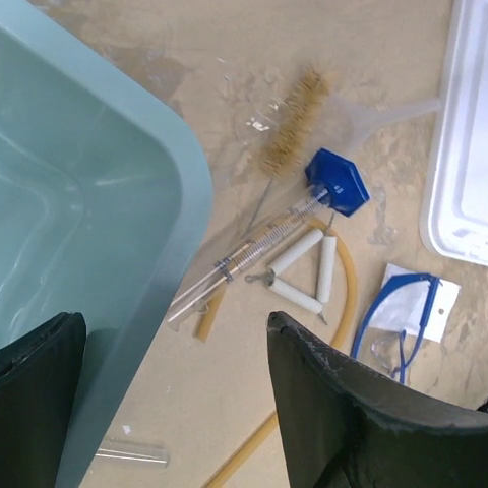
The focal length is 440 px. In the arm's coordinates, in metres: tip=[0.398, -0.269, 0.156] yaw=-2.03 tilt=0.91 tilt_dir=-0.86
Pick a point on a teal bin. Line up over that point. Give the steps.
Teal bin: at (55, 228)
Going straight down, the gripper lands at: (84, 285)
Error right in the picture ≈ -0.020 m
Error up in the picture ≈ 0.035 m
Picture right, in the arm's axes = (cos(yaw), sin(yaw)) = (cos(-2.03), sin(-2.03)) = (-0.443, -0.896)
Picture up, in the arm's axes = (-sin(yaw), cos(yaw)) = (0.896, -0.443)
Move = error right × picture right + error up × picture up = -0.020 × (-0.443, -0.896) + 0.035 × (0.896, -0.443) = (0.040, 0.002) m
Goal = tip + move = (0.398, -0.269) + (0.040, 0.002) = (0.438, -0.267) m
Length of the move = √(0.040² + 0.002²) = 0.040 m
Lined up to begin with (within 0.02 m)? 0.040 ≥ 0.02, so no
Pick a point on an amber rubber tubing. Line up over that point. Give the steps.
Amber rubber tubing: at (255, 439)
Going straight down, the gripper lands at: (84, 285)
Error right in the picture ≈ 0.136 m
Error up in the picture ≈ -0.127 m
Picture right, in the arm's axes = (cos(yaw), sin(yaw)) = (cos(-2.03), sin(-2.03)) = (-0.443, -0.896)
Picture up, in the arm's axes = (-sin(yaw), cos(yaw)) = (0.896, -0.443)
Move = error right × picture right + error up × picture up = 0.136 × (-0.443, -0.896) + (-0.127) × (0.896, -0.443) = (-0.174, -0.066) m
Goal = tip + move = (0.398, -0.269) + (-0.174, -0.066) = (0.224, -0.335) m
Length of the move = √((-0.174)² + (-0.066)²) = 0.186 m
Lined up to begin with (within 0.02 m)? 0.186 ≥ 0.02, so no
